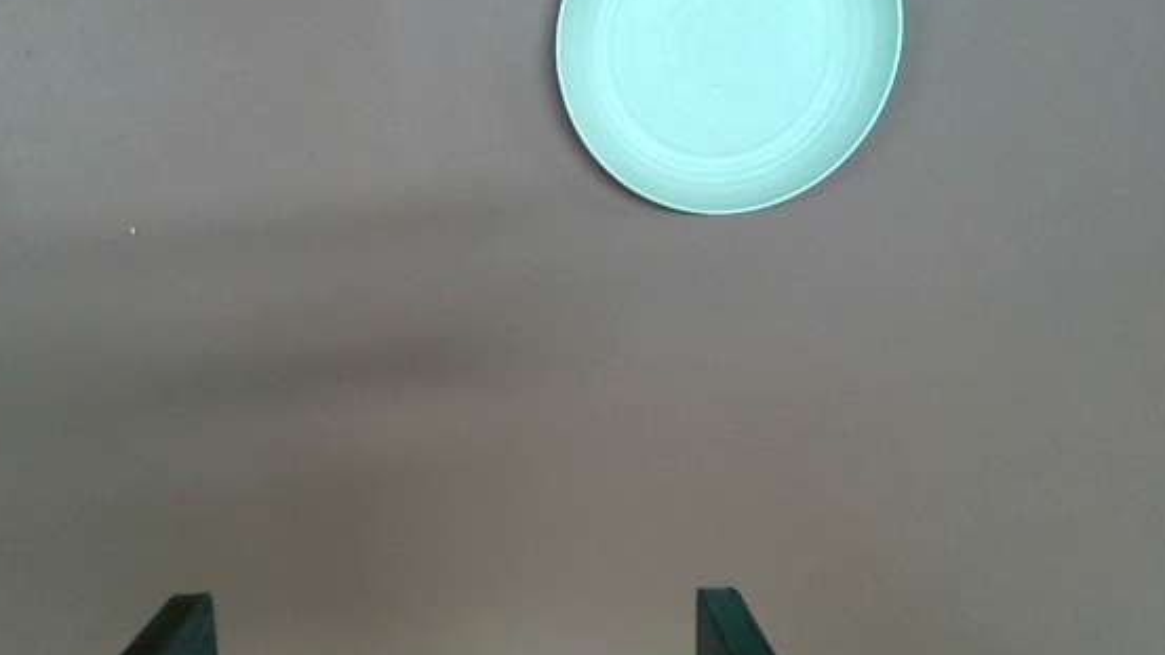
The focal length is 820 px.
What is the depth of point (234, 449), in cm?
65.7
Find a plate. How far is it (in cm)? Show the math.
Location: (732, 13)
Edge pixels: (557, 33), (900, 33)
Apparent size = 900 - 557 = 343 px
Real size ≈ 22.6 cm
Depth = focal length * real size / apparent size = 820 * 22.6 / 343 = 54.0 cm
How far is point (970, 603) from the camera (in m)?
0.661
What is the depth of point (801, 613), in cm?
67.1
